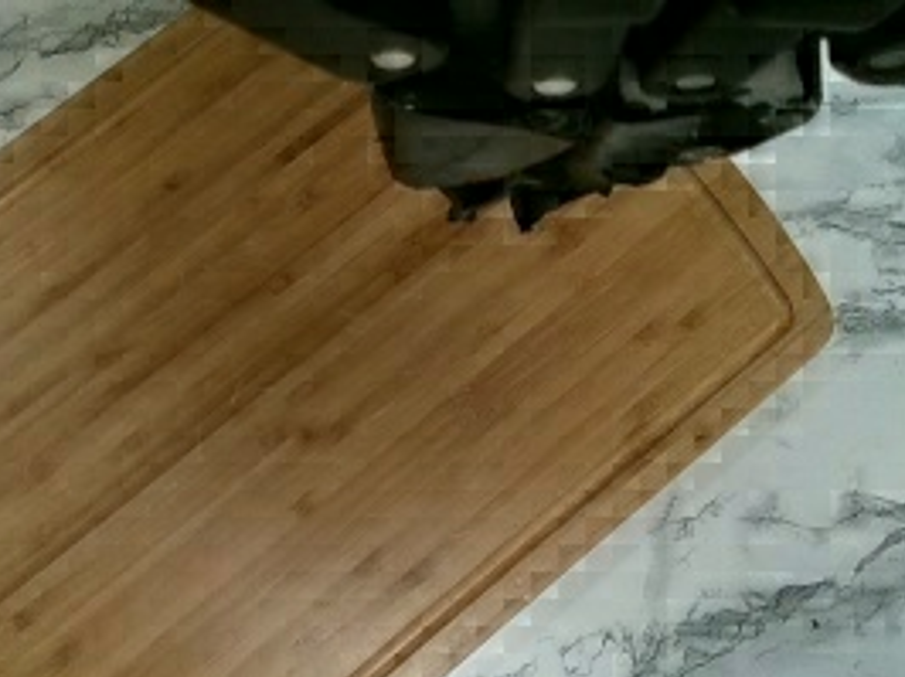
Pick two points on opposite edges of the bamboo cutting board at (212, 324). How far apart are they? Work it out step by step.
True span ≈ 29.7 cm
Endpoints: (51, 113), (467, 656)
Span in pixels = √((467 − 51)² + (656 − 113)²) = 684 px
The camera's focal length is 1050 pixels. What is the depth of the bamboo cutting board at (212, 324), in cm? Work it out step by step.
Depth = focal length × true span / span in pixels = 1050 × 29.7 / 684 = 45.6 cm
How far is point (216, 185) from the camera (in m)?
0.46
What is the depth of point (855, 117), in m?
0.48
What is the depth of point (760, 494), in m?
0.45
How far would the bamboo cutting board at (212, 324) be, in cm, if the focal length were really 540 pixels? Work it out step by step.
Depth = focal length × true span / span in pixels = 540 × 29.7 / 684 = 23.4 cm
